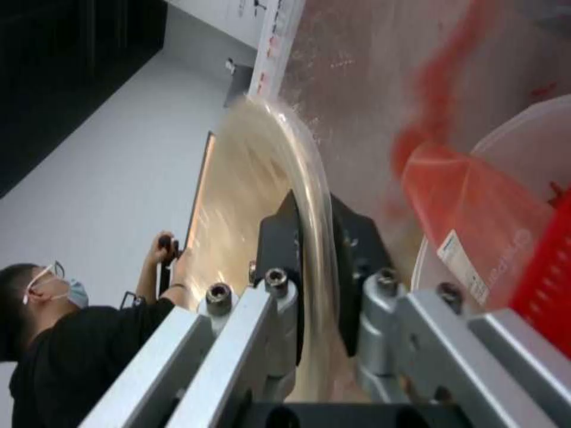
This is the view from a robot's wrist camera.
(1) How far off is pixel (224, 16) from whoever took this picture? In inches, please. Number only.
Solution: 178.3
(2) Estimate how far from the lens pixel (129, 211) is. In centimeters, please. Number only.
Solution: 297.2
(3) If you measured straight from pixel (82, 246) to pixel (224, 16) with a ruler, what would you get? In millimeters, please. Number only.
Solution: 3315
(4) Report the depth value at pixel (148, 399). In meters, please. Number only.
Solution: 0.061
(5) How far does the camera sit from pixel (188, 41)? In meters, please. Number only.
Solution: 4.788
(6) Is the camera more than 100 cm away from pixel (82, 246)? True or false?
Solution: true
